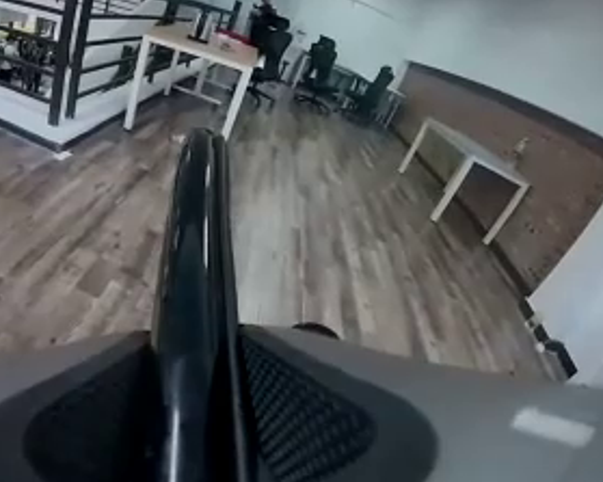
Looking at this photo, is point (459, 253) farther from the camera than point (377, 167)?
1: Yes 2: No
2
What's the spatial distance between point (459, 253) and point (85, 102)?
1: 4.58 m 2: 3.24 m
2
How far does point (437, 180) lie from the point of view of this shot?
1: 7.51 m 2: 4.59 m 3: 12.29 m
2
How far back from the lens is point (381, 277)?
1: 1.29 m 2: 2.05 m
2
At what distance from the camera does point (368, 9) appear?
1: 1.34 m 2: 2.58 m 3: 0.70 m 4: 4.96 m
4
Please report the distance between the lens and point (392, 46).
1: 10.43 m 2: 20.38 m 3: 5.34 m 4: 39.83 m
3
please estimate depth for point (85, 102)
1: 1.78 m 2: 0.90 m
1
